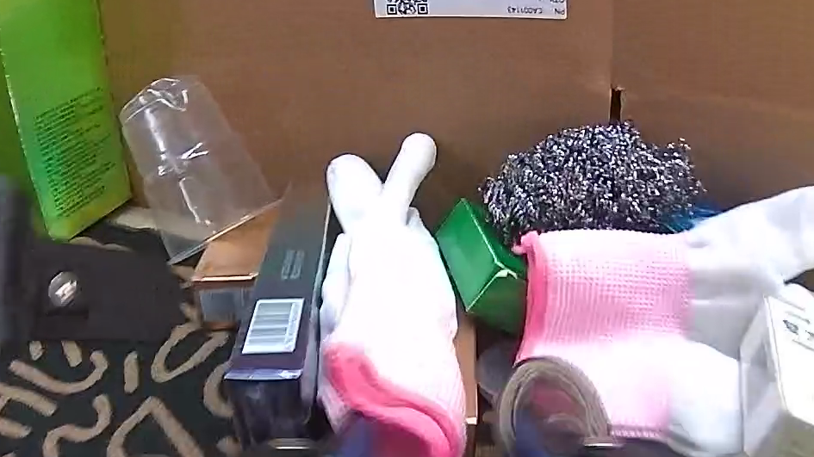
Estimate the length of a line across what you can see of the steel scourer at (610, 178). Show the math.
Physical span: about 7.8 cm
Endpoints: (479, 191), (695, 171)
Span in pixels = sqrt((695 - 479)^2 + (191 - 171)^2) = 217 px
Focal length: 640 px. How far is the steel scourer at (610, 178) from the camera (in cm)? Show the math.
Depth = focal length * physical span / span in pixels = 640 * 7.8 / 217 = 23.0 cm
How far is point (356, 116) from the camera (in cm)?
27.9
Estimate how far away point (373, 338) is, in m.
0.165
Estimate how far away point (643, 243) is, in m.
0.197
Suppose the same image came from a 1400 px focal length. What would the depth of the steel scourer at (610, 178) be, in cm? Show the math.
Depth = focal length * physical span / span in pixels = 1400 * 7.8 / 217 = 50.3 cm
